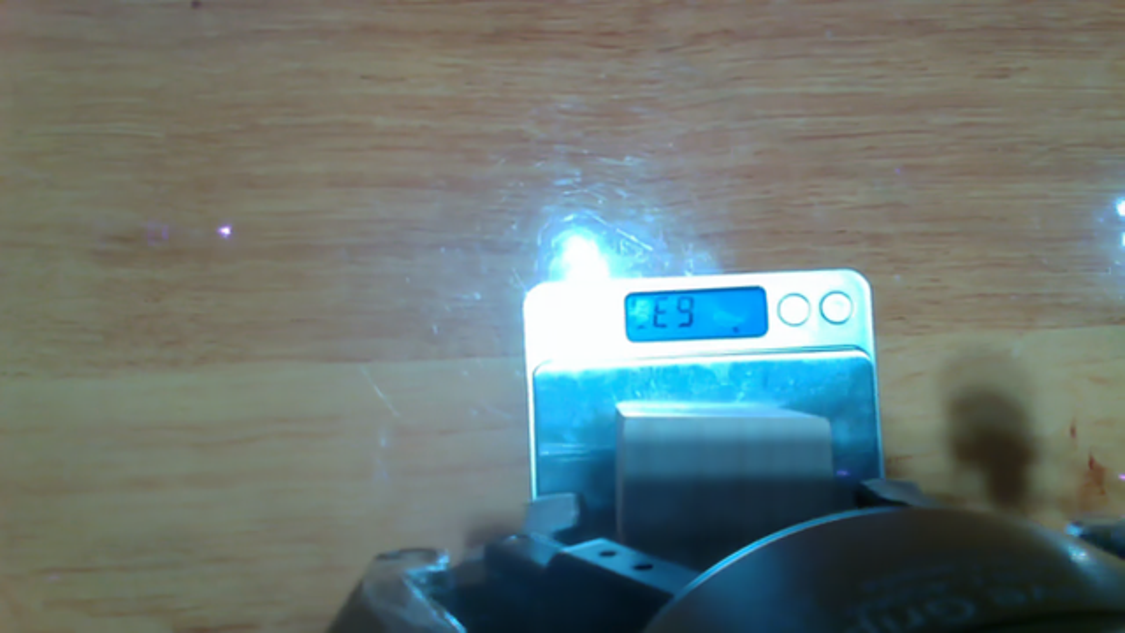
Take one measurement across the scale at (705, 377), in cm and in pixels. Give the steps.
True span ~ 10.3 cm
Edge pixels: (532, 423), (878, 409)
Apparent span = sqrt((878 - 532)**2 + (423 - 409)**2) = 346 px
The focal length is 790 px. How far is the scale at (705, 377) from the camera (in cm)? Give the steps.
Distance = focal length * true span / apparent span = 790 * 10.3 / 346 = 23.5 cm
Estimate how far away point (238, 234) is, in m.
0.26
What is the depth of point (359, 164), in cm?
26.1
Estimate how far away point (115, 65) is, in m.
0.27
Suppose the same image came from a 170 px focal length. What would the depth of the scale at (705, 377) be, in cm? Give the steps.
Distance = focal length * true span / apparent span = 170 * 10.3 / 346 = 5.1 cm
